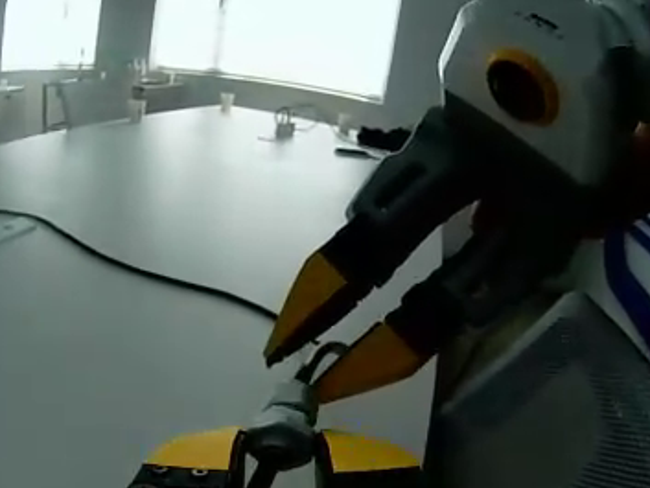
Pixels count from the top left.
viewer distance to pixel (181, 50): 2707 millimeters
depth at pixel (179, 72): 2708 millimeters
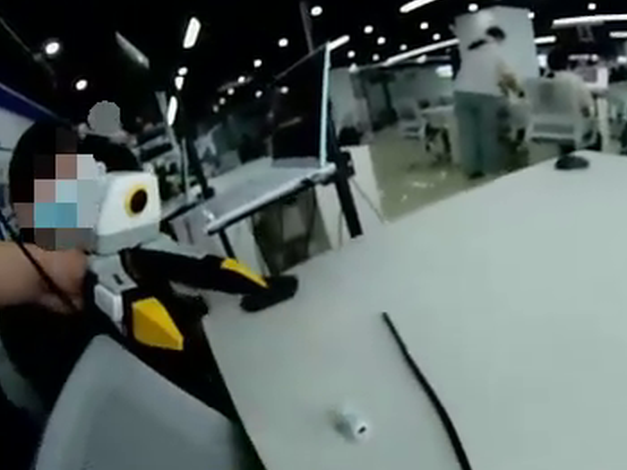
viewer distance to pixel (190, 24): 3656 millimeters
depth at pixel (518, 460): 206 millimeters
